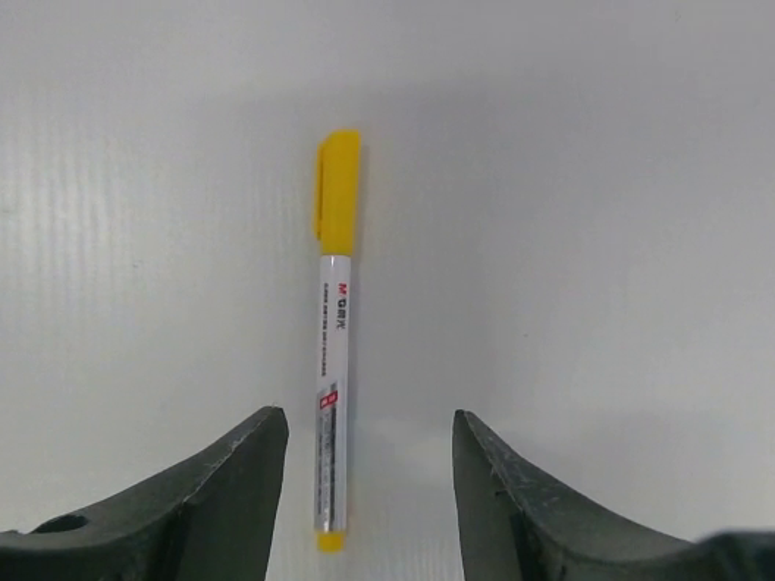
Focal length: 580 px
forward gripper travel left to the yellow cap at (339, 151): 3.5 inches.
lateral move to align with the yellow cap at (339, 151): Left by 0.8 inches.
